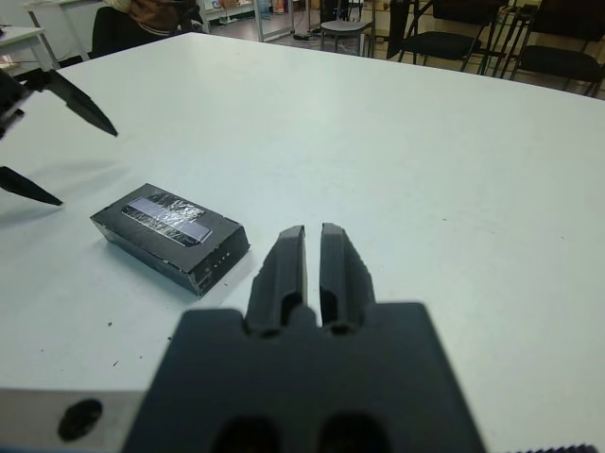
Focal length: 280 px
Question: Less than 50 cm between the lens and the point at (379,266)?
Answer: Yes.

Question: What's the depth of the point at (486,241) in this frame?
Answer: 23.0 cm.

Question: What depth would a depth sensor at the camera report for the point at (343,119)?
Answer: 38.4 cm.

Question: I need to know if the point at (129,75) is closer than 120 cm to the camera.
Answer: Yes.

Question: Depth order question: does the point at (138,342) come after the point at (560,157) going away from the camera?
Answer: No.

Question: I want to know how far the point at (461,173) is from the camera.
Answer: 29.6 cm.

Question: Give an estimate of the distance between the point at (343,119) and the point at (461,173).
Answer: 17.3 cm.

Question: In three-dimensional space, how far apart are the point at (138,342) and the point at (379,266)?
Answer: 16.7 cm.

